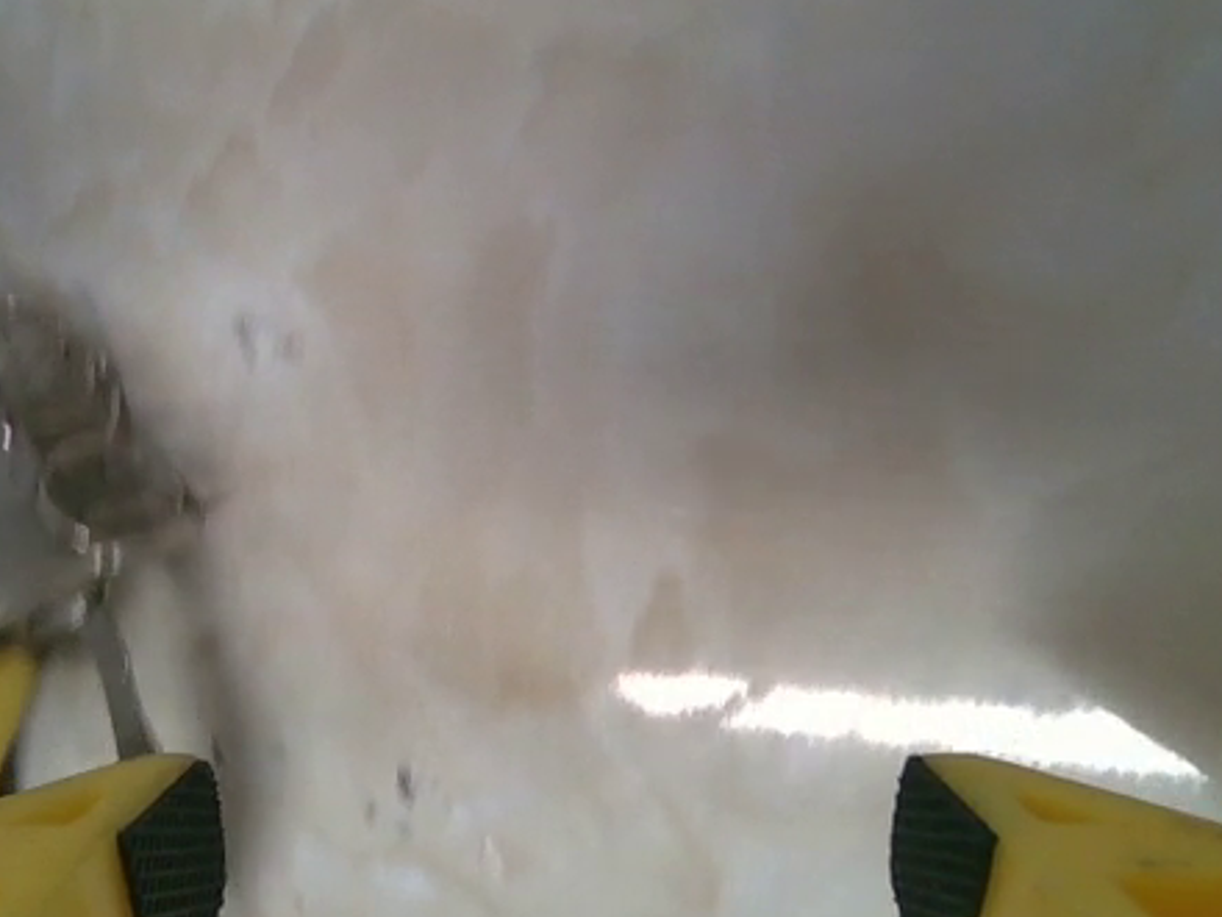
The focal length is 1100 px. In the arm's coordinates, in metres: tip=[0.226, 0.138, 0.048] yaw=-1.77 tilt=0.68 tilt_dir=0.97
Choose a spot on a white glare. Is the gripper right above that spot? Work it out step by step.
White glare: at (881, 709)
Spot straight below the gripper: (770, 643)
Gap right in the image ≈ 0.013 m
Gap up in the image ≈ -0.004 m
Image right, in the arm's axes = (cos(yaw), sin(yaw)) = (cos(-1.77), sin(-1.77)) = (-0.198, -0.980)
Image up, in the arm's axes = (-sin(yaw), cos(yaw)) = (0.980, -0.198)
Move = gap right × image right + gap up × image up = 0.013 × (-0.198, -0.980) + (-0.004) × (0.980, -0.198) = (-0.006, -0.012) m
Goal = tip + move = (0.226, 0.138) + (-0.006, -0.012) = (0.220, 0.126) m
Length of the move = √((-0.006)² + (-0.012)²) = 0.013 m
Lined up (within 0.02 m)? 0.013 < 0.02, so yes
